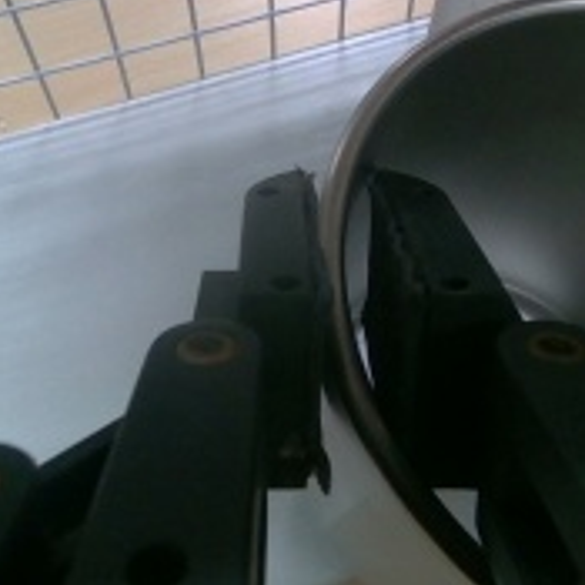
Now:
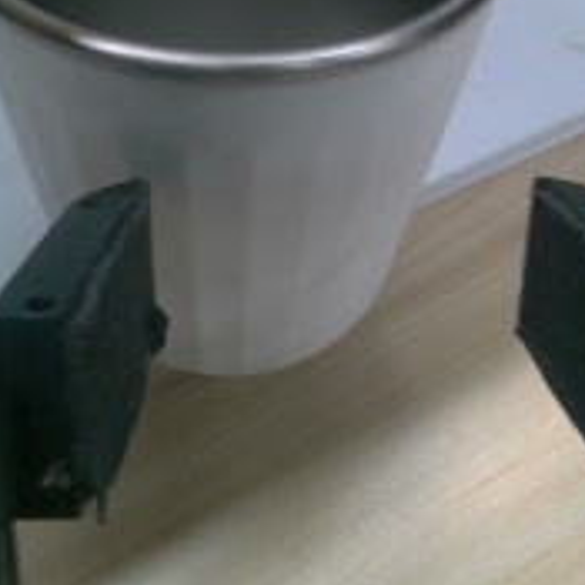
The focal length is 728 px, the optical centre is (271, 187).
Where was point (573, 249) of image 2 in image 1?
on the gripper
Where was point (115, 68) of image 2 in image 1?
moved
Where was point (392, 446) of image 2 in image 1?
out of view
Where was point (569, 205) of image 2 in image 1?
on the gripper
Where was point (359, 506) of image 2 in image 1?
out of view
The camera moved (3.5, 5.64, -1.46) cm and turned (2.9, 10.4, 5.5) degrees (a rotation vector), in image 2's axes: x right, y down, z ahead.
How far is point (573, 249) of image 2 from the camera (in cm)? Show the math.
In image 1: it moves with the camera, so can't triangulate
Depth by eye ≈ 8.9 cm
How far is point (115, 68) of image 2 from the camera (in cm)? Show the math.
In image 1: it moved, so can't triangulate
Depth by eye ≈ 9.0 cm
